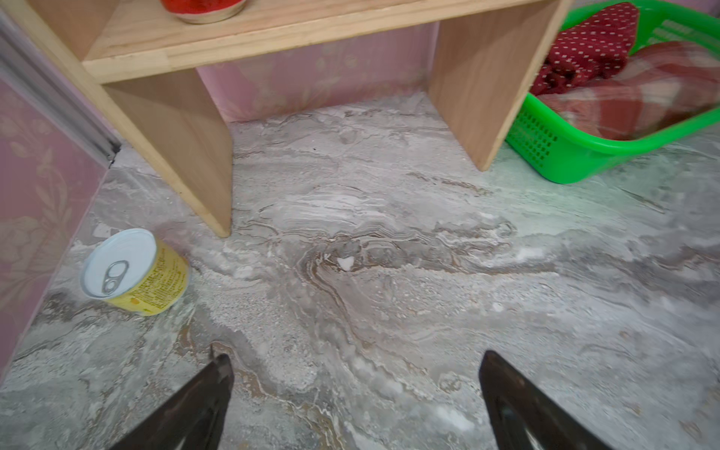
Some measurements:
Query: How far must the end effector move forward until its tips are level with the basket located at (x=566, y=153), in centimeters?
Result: 25.2
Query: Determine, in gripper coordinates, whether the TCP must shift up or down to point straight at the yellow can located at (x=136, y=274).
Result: down
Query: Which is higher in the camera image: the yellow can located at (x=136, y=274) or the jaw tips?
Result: the yellow can located at (x=136, y=274)
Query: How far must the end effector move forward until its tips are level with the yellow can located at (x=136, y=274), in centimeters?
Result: 14.3
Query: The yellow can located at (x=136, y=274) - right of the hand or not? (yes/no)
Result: no
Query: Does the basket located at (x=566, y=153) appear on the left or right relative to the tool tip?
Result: right
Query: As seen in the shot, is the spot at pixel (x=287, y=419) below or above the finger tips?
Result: below
